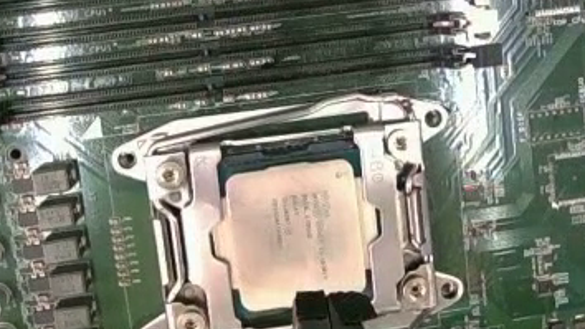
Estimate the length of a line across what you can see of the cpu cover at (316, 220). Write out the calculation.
Physical size ~ 8.2 cm
Edges: (157, 244), (427, 205)
Size in pixels = sqrt((427 - 157)**2 + (244 - 205)**2) = 273 px
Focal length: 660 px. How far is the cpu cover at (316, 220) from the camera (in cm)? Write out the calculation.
Distance = focal length * physical size / size in pixels = 660 * 8.2 / 273 = 19.8 cm
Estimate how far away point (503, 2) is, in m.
0.20
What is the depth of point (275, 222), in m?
0.19
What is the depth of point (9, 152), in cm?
19.3
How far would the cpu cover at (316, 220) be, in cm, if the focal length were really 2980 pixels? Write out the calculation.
Distance = focal length * physical size / size in pixels = 2980 * 8.2 / 273 = 89.5 cm
